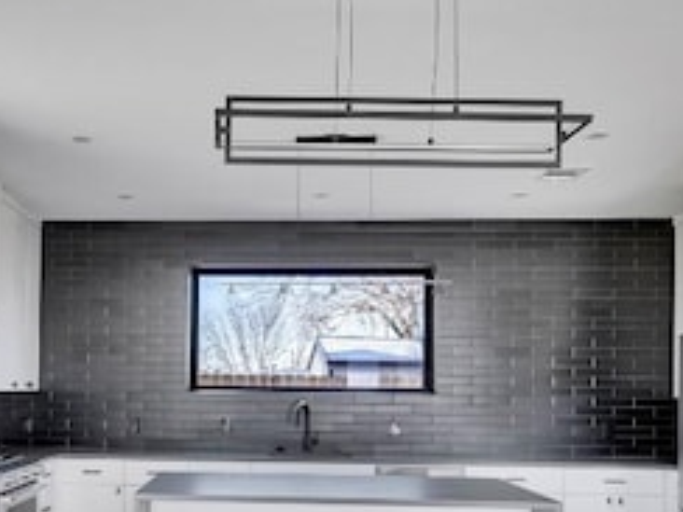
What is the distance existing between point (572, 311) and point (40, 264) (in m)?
3.84

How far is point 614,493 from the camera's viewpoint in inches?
222

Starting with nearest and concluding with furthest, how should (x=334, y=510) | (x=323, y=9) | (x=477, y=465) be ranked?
1. (x=323, y=9)
2. (x=334, y=510)
3. (x=477, y=465)

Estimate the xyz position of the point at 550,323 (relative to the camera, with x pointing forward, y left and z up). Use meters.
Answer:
(6.32, -1.43, -0.51)

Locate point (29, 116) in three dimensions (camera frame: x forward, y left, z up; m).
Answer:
(3.87, 1.44, 0.64)

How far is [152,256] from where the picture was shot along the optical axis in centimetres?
618

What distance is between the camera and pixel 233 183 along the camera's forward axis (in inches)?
204

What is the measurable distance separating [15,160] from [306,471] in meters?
2.65

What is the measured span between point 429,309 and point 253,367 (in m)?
1.34

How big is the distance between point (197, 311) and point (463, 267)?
1.93 m

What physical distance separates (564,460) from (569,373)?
0.72 m

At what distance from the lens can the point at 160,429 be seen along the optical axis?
6.03 meters

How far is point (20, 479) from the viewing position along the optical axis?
4.60 metres

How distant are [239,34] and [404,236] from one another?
11.1 ft

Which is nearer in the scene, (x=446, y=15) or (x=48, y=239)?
(x=446, y=15)

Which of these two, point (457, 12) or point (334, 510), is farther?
point (334, 510)

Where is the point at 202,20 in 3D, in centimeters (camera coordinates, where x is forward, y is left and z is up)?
(297, 48, 78)

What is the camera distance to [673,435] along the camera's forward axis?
628 cm

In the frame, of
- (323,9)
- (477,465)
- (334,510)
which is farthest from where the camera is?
(477,465)

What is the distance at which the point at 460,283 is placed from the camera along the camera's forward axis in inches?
249

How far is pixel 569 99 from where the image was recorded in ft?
12.9

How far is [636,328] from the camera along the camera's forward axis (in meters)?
6.36
